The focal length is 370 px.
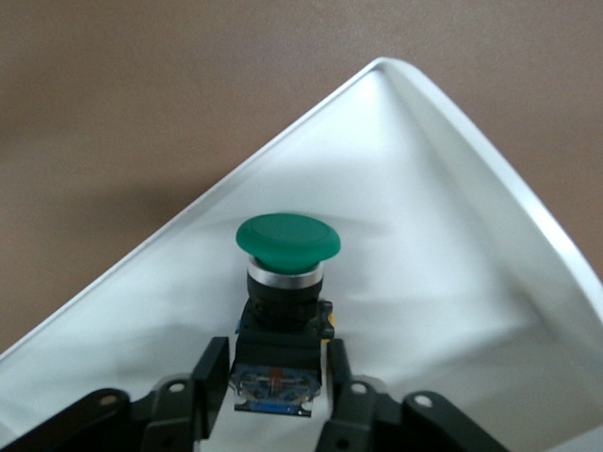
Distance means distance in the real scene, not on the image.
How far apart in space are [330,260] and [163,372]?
0.483 feet

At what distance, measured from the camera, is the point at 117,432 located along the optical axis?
0.102 metres

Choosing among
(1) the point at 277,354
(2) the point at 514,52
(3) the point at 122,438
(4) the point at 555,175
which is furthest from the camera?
(4) the point at 555,175

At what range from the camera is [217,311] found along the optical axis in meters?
0.237

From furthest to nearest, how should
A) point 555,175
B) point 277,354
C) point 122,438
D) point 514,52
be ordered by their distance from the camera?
point 555,175 > point 514,52 > point 277,354 > point 122,438

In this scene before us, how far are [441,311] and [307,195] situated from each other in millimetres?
119

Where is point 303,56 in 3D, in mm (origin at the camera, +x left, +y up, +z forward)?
(0, 98, 207)

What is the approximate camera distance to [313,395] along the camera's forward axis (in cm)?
13.9

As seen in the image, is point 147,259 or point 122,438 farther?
point 147,259

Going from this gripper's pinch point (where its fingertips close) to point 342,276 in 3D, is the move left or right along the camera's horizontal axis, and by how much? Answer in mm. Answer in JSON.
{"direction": "right", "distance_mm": 35}

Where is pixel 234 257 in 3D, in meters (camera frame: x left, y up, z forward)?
(0.043, -0.019, 0.227)

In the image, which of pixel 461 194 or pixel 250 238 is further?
pixel 461 194

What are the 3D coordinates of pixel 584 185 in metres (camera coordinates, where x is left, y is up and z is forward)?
(-0.177, 0.026, 0.227)

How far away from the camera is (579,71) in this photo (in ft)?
0.681

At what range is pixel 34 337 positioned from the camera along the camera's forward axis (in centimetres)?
26.0

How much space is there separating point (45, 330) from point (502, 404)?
11.44 inches

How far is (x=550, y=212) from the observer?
0.231 m

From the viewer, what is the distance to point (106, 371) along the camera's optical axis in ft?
0.872

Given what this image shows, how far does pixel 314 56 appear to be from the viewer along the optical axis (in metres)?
0.207

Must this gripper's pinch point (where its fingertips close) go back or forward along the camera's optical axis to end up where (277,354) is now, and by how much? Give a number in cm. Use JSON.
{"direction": "back", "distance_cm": 2.8}

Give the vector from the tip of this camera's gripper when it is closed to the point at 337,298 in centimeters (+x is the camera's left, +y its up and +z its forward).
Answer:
(-3.3, 1.4, 7.0)

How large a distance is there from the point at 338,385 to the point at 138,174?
0.590 ft

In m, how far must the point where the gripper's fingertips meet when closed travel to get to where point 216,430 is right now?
0.142

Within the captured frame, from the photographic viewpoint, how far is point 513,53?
0.205 meters

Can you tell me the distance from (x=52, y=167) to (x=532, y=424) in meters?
0.299

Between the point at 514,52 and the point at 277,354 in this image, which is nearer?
the point at 277,354

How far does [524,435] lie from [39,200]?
0.302 m
